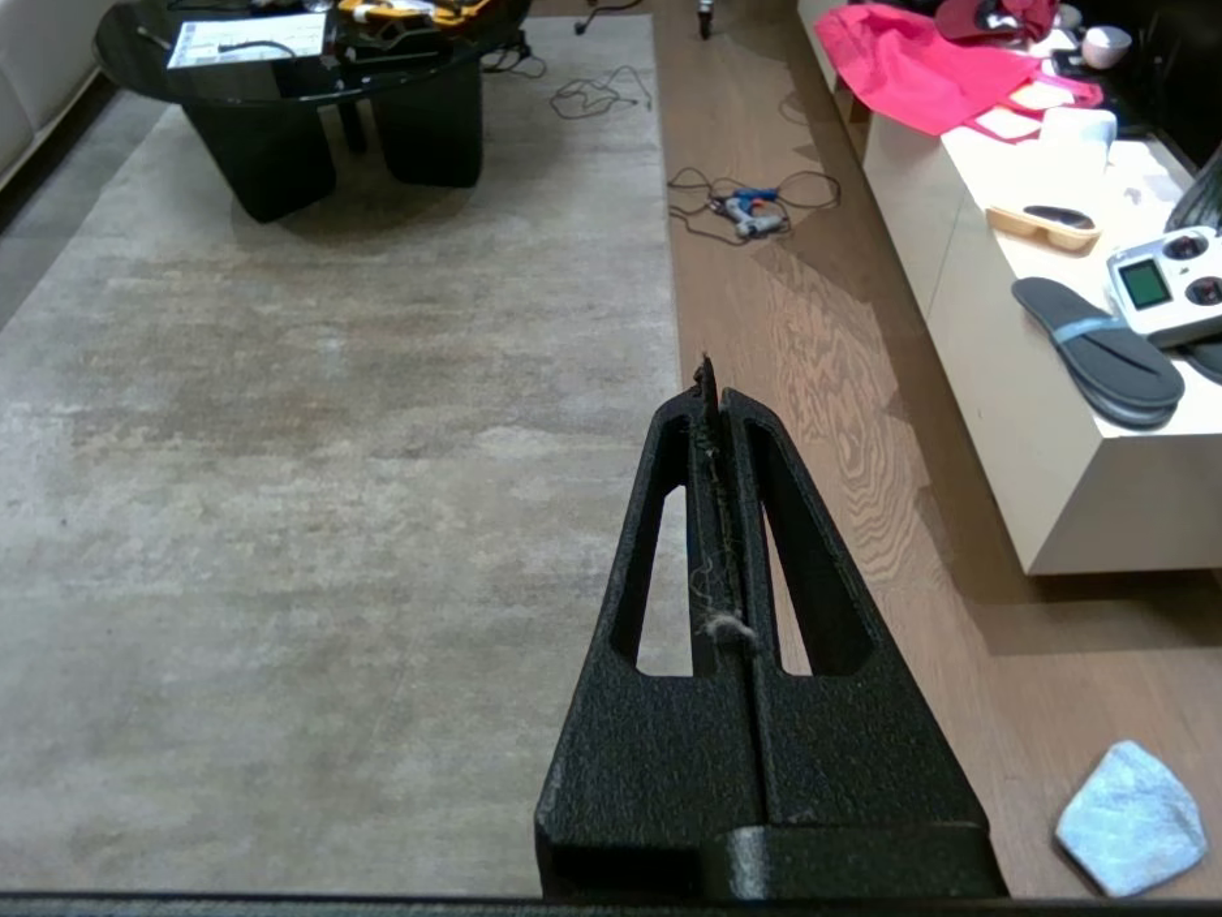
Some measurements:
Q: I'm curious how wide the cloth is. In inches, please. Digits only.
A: 6.6
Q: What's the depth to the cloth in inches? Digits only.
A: 40.4
